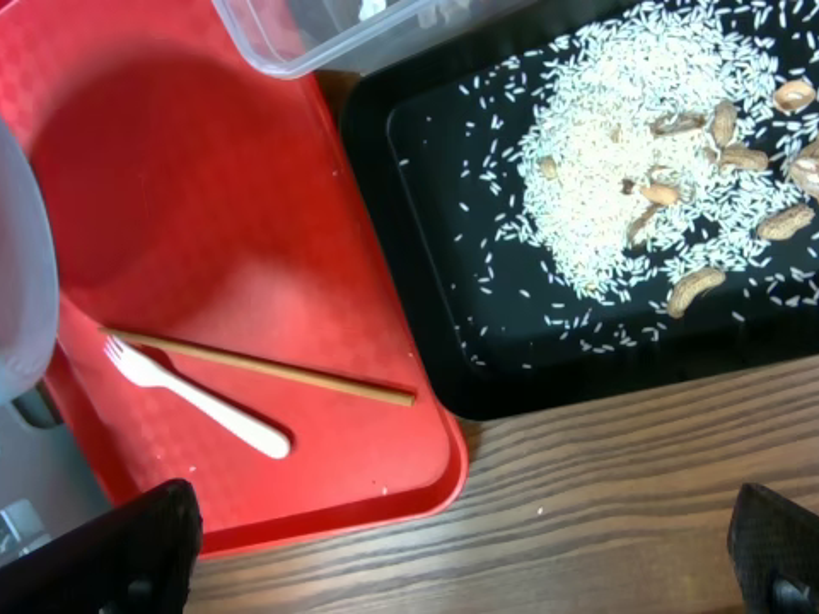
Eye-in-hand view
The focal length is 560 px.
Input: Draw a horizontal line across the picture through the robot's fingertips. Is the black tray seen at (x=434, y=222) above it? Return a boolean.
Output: True
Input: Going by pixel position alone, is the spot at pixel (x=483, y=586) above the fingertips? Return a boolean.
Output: False
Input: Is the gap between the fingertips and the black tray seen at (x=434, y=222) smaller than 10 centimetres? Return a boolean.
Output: False
